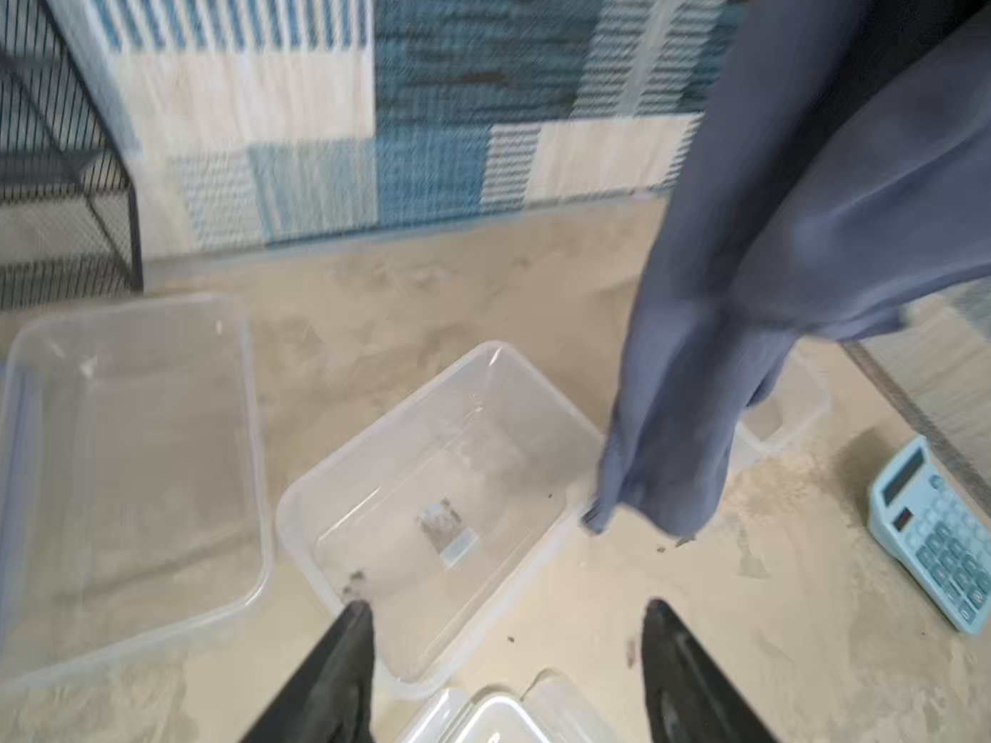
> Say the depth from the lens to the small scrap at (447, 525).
That's 41.0 cm.
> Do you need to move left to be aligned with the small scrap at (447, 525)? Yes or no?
Yes.
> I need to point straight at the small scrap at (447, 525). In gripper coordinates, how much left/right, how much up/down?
Move 5.3 cm left and 22.4 cm down.
